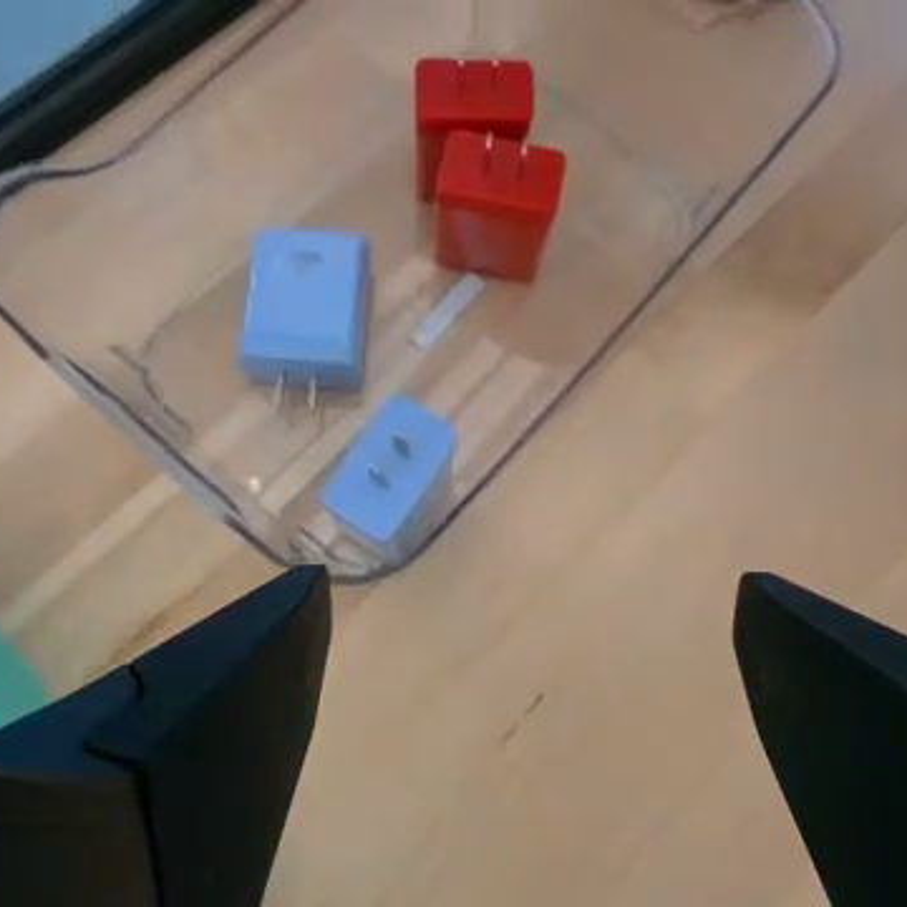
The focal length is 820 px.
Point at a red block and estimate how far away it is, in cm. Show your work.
Pixel: (472, 91)
Endpoints: (416, 129), (527, 129)
Size in pixels = 527 − 416 = 111 px
Physical size ≈ 4.2 cm
Distance = focal length × physical size ÷ size in pixels = 820 × 4.2 ÷ 111 = 31.0 cm
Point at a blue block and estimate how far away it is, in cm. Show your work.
Pixel: (303, 338)
Endpoints: (300, 384), (311, 231)
Size in pixels = √((311 − 300)² + (384 − 231)²) = 153 px
Physical size ≈ 6.0 cm
Distance = focal length × physical size ÷ size in pixels = 820 × 6.0 ÷ 153 = 32.2 cm
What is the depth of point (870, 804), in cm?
7.6
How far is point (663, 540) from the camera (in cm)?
33.0
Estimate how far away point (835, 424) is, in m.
0.345
